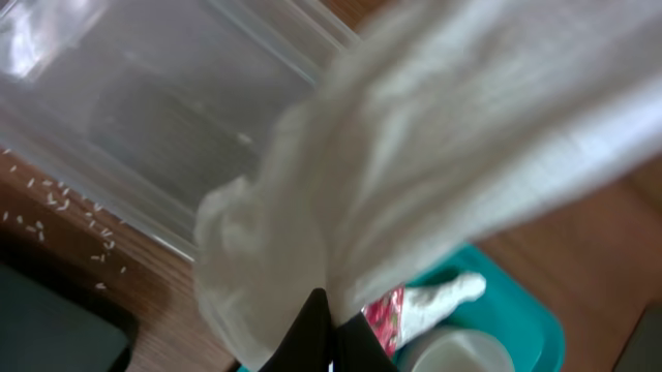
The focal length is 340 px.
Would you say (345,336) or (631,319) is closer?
(345,336)

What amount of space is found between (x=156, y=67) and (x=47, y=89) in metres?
0.086

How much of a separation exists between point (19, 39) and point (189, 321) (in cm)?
27.3

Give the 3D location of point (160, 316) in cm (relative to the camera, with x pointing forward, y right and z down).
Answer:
(29.8, -15.4, 11.6)

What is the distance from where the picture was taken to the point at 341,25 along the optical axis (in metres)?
0.335

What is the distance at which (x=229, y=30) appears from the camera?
0.306 m

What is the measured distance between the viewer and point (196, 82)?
0.978ft

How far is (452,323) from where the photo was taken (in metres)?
0.364

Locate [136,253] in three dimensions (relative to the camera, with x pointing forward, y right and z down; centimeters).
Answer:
(29.3, -17.3, 5.8)

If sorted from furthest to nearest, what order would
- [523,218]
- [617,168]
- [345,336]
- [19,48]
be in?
[617,168], [523,218], [19,48], [345,336]

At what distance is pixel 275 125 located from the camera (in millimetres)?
314

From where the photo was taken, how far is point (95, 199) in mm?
286

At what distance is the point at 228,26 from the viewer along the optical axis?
306mm

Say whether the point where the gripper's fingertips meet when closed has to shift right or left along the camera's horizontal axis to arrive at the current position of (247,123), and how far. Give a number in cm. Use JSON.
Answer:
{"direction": "left", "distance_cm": 7.7}

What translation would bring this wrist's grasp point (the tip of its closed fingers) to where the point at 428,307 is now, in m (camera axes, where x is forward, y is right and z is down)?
(0.237, 0.096, 0.085)

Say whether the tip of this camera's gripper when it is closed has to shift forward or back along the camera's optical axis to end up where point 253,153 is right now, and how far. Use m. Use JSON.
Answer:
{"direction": "forward", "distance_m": 0.215}

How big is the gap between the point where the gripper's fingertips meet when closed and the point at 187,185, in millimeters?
242

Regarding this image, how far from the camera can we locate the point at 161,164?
29.3 cm

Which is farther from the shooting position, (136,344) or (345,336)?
(136,344)

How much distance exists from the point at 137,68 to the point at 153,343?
0.242 metres

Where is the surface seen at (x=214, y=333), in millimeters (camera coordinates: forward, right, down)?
(309, -109, 135)

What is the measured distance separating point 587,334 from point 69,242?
0.571 metres

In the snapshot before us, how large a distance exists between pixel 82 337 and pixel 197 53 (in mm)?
264

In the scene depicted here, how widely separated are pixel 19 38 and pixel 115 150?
4.39 inches

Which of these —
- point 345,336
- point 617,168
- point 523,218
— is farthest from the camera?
point 617,168

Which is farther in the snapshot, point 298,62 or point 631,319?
point 631,319

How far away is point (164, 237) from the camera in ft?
0.981
